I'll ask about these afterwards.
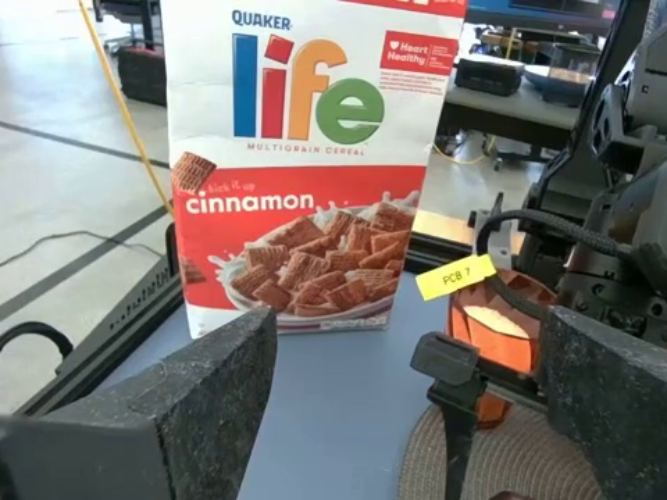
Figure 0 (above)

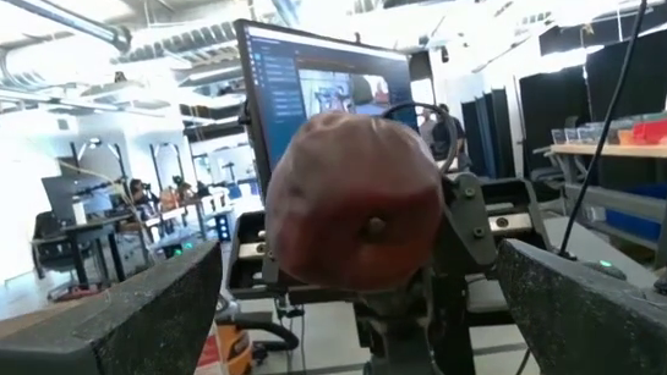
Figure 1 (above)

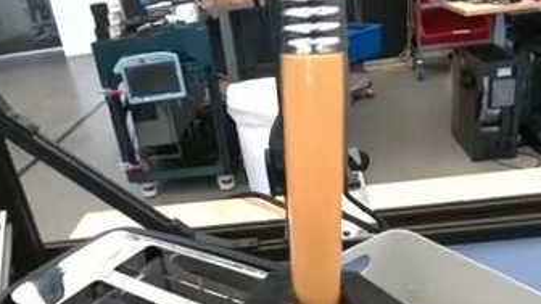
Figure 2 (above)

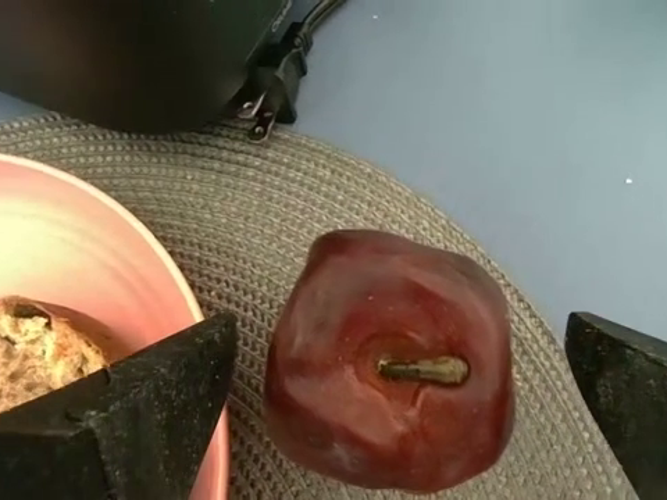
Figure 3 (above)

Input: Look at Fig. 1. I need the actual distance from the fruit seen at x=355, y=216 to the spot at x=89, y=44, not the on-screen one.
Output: 520.3 cm
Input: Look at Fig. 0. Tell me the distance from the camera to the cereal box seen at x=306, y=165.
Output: 34.6 cm
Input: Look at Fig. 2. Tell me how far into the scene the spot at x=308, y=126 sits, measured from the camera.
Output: 8.3 cm
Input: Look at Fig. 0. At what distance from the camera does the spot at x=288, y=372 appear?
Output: 40.4 cm
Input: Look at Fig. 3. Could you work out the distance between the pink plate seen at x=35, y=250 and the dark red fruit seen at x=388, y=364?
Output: 14.3 cm
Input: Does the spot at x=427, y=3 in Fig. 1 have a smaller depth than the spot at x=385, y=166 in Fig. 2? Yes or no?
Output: no
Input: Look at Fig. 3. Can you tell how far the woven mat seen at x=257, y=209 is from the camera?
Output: 17.3 cm
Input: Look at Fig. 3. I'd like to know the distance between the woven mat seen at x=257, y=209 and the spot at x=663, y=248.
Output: 15.7 cm
